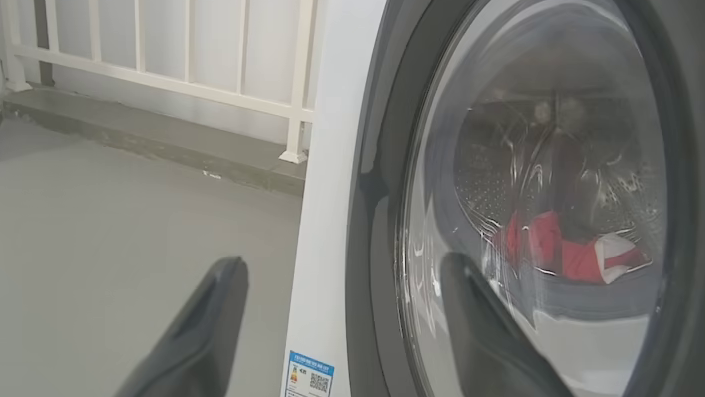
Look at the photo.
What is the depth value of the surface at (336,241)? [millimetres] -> 577 mm
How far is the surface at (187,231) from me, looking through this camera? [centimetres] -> 123.6 cm
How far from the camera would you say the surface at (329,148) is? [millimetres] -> 549 mm
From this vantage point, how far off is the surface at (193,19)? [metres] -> 1.412 m
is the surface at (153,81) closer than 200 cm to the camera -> yep
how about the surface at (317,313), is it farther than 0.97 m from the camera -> nope
